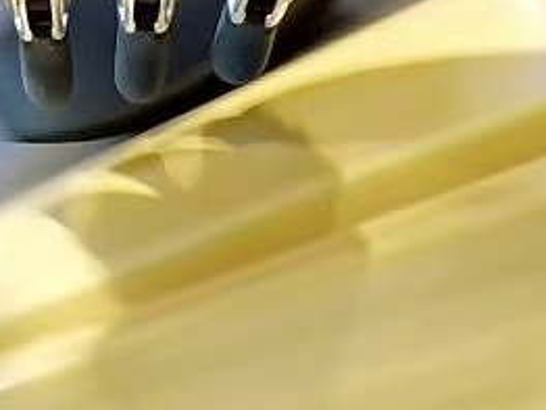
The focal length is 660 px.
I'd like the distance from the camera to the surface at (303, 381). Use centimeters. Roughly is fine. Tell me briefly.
The surface at (303, 381) sits about 12 centimeters away.
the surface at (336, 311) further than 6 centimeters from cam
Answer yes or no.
yes
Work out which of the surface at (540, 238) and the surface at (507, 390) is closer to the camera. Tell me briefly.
The surface at (507, 390) is in front.
